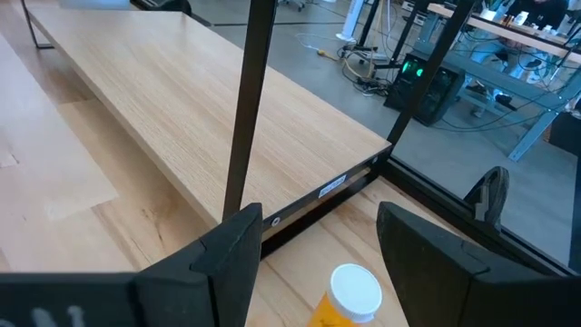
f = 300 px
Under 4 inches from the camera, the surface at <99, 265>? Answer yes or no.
no
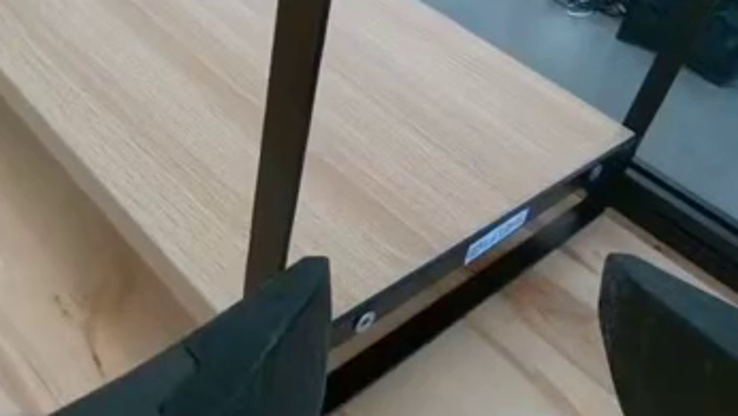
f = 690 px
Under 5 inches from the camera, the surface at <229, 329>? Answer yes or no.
yes
